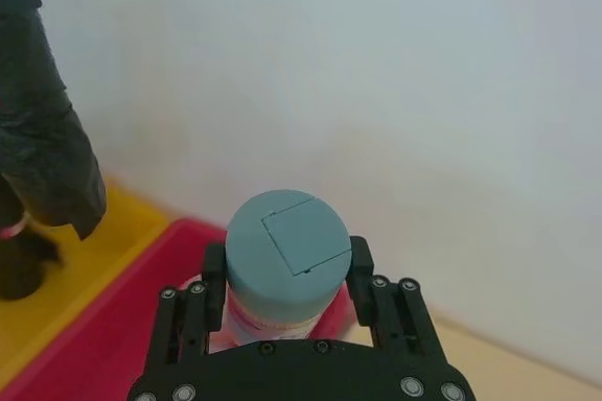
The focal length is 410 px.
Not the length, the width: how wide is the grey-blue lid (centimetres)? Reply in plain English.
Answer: Maybe 4.5 cm.
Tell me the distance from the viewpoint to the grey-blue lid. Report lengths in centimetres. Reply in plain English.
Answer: Roughly 15.1 cm.
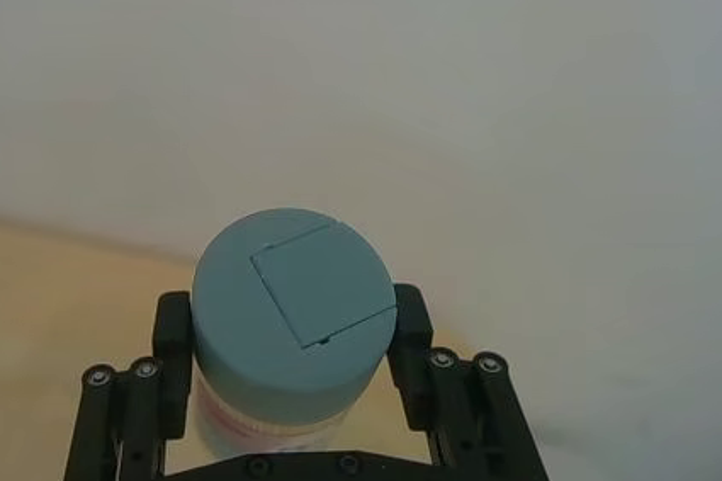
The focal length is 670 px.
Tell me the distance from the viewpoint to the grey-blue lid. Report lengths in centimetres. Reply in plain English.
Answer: Roughly 15.5 cm.
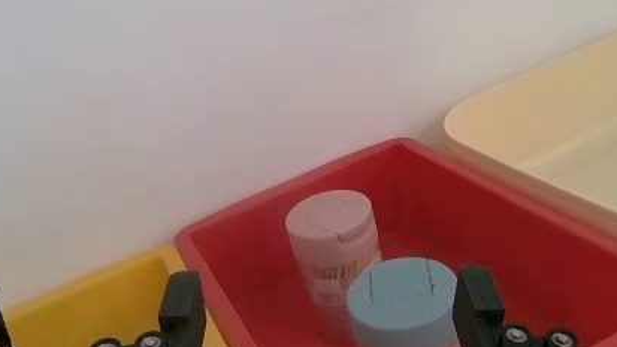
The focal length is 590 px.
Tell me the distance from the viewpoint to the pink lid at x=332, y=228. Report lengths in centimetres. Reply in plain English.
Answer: Roughly 32.8 cm.
